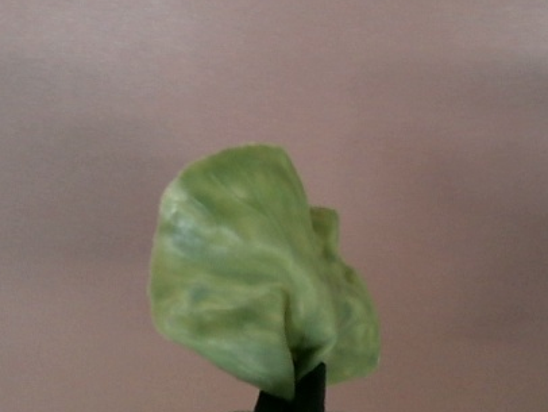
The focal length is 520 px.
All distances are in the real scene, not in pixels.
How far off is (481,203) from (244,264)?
0.761ft

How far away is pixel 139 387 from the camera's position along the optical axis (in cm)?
40.2

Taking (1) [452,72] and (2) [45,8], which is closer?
(1) [452,72]

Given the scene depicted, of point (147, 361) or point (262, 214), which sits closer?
point (262, 214)

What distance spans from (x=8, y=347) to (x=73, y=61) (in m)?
0.22

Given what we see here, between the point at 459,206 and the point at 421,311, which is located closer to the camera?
the point at 459,206

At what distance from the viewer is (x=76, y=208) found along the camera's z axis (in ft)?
1.20

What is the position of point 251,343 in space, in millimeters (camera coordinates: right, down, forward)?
(-6, 39, 150)

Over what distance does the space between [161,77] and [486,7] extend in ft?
0.66

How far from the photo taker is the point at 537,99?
0.31 meters

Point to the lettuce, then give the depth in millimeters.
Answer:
(259, 272), 149 millimeters

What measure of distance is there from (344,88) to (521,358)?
0.23 m

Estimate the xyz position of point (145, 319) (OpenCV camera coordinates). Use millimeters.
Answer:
(-91, 81, 385)

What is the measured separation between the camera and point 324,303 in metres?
0.15

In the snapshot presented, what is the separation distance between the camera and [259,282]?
0.492 ft

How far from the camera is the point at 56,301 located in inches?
15.32

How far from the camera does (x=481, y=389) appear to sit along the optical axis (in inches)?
14.57

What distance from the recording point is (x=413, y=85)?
0.32m
